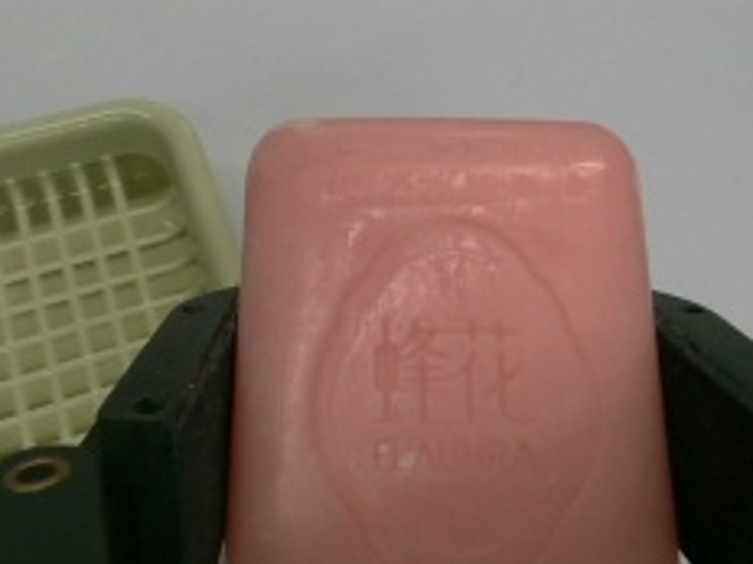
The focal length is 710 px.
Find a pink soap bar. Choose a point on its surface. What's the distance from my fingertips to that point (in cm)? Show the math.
Where the fingertips would meet: at (422, 340), depth ≈ 11.2 cm
Pink soap bar: at (451, 546), depth ≈ 7.4 cm
Forward = object depth − fingertip depth = 7.4 − 11.2 = -3.8 cm
Right of the fingertips ≈ -0.1 cm
Down from the fingertips ≈ 1.9 cm
Distance = √(forward² + right² + down²) = √((-3.8)² + (-0.1)² + 1.9²) = 4.2 cm
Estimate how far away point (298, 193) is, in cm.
8.3
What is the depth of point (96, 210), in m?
0.195
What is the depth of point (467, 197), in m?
0.083
